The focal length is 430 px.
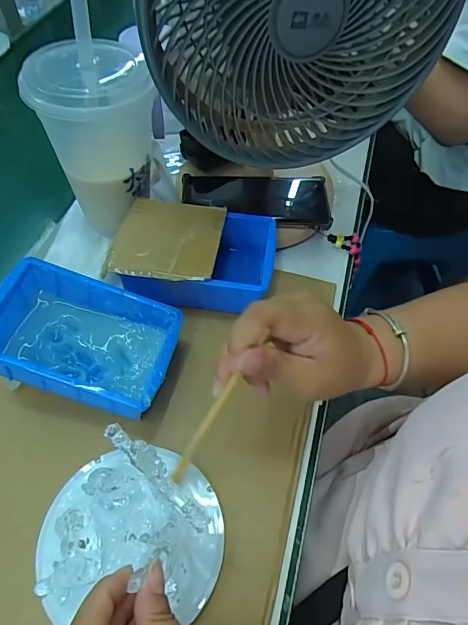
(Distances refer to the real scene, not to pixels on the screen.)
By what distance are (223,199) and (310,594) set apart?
0.510m

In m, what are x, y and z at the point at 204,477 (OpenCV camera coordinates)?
(-0.023, 0.128, 0.330)

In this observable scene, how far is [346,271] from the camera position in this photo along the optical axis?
0.467 metres

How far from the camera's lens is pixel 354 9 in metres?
0.293

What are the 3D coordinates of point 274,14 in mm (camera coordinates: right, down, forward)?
(27, -196, 280)

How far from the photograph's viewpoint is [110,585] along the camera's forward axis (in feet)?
0.696

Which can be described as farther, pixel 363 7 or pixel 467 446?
pixel 363 7

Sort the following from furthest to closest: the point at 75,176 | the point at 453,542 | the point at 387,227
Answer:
the point at 387,227
the point at 75,176
the point at 453,542

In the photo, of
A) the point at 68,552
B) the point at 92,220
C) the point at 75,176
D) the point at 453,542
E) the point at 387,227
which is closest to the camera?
the point at 453,542

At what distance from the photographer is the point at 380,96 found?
340 millimetres

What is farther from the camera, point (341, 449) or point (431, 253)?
point (431, 253)

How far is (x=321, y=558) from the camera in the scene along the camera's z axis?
1.139 feet

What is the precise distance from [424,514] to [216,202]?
541mm

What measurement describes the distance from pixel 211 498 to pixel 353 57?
347 millimetres

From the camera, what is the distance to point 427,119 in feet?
1.625

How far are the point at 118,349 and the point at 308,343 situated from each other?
0.632 ft

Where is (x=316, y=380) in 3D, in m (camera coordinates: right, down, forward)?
(0.052, 0.043, 0.268)

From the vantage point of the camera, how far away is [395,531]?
0.215 metres

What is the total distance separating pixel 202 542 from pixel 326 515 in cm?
13.4

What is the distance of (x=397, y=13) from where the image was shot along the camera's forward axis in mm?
298

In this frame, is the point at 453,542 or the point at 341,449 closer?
the point at 453,542

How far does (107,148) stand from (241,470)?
306 mm

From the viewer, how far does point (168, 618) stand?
213 millimetres
